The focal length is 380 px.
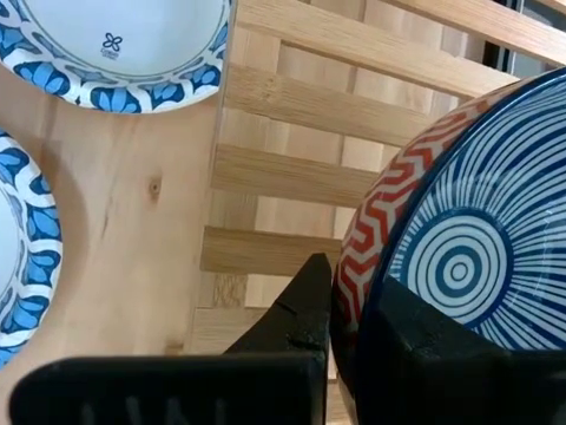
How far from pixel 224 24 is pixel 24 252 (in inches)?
7.67

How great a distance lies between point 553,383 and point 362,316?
1.80 inches

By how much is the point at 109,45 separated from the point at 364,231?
0.836ft

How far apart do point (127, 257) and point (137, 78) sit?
0.12 meters

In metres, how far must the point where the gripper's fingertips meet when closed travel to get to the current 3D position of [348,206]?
0.04

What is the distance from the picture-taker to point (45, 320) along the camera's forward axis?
0.27 meters

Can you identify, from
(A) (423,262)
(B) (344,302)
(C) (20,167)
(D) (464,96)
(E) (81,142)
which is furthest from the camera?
(E) (81,142)

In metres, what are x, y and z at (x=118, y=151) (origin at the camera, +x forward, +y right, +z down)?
(0.274, -0.113, -0.042)

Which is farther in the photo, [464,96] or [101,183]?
[101,183]

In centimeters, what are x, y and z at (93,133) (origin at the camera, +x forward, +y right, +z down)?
(26.9, -12.8, -5.3)

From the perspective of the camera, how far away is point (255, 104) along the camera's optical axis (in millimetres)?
132

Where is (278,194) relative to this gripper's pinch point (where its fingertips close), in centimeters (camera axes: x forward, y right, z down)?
(2.8, -2.0, -2.5)

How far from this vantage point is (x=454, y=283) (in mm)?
130

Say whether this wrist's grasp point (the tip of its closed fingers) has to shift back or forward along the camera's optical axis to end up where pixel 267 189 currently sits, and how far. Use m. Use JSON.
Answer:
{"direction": "forward", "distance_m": 0.027}

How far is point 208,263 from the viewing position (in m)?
0.13

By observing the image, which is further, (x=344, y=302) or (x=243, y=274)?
(x=243, y=274)

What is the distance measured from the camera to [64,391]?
37 mm

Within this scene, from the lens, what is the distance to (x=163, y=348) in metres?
0.29

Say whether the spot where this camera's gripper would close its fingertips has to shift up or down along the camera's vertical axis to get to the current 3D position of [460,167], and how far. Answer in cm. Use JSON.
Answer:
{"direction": "up", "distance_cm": 3.2}

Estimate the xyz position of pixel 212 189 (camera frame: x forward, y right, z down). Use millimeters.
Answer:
(130, -23, -8)

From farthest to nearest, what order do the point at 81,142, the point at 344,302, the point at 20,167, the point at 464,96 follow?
the point at 81,142 > the point at 20,167 > the point at 464,96 > the point at 344,302

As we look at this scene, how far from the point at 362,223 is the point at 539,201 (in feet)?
0.24

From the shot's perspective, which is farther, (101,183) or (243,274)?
(101,183)

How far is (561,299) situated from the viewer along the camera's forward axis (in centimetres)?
12.9

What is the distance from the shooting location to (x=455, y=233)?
4.94 inches

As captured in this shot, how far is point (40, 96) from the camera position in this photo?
259mm

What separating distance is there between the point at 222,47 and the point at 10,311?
0.668 ft
